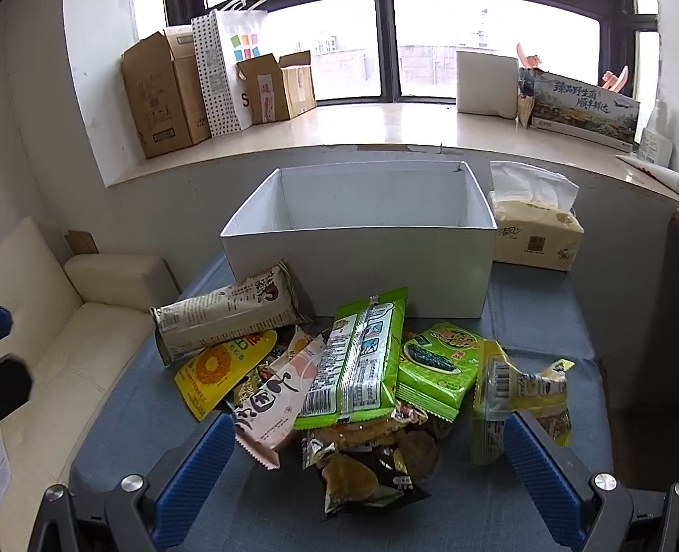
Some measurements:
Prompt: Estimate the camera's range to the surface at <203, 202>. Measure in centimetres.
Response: 70.2 centimetres

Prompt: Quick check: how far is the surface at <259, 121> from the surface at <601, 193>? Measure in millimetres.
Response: 881 millimetres

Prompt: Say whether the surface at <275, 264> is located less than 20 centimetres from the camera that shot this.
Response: nope

